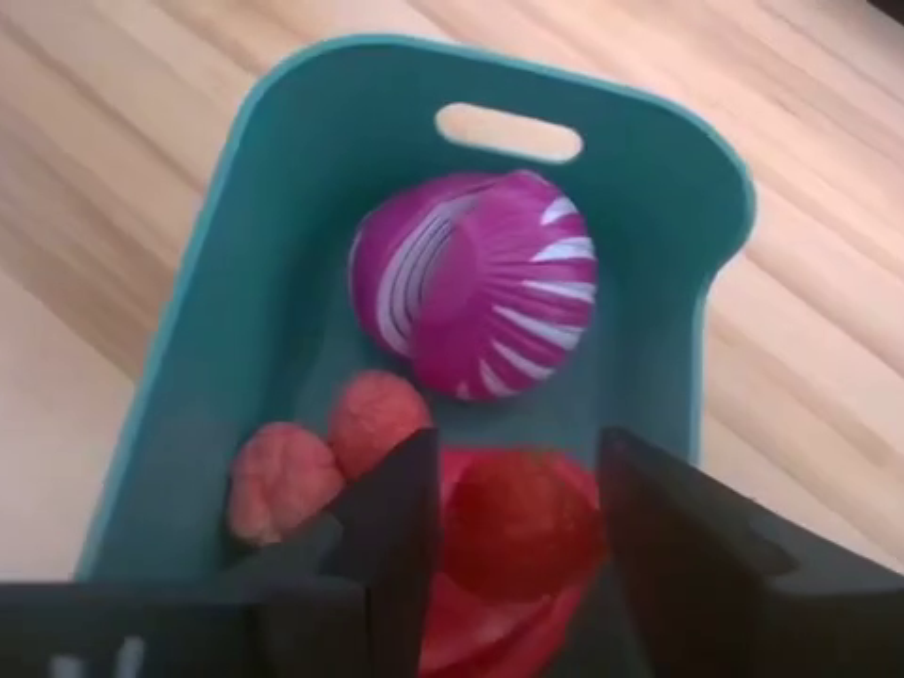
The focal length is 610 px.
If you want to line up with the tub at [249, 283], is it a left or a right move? Left.
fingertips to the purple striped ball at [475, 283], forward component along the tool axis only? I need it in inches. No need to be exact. 1 inch.
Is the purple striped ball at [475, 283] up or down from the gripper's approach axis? Shift up.
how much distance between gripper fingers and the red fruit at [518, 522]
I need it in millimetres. 17 millimetres.
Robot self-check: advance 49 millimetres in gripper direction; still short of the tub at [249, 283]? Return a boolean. False
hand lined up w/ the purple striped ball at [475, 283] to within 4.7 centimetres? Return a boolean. True
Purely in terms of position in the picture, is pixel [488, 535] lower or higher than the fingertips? Pixel [488, 535] is lower in the picture.
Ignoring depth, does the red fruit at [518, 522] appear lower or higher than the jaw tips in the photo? The red fruit at [518, 522] is lower in the photo.
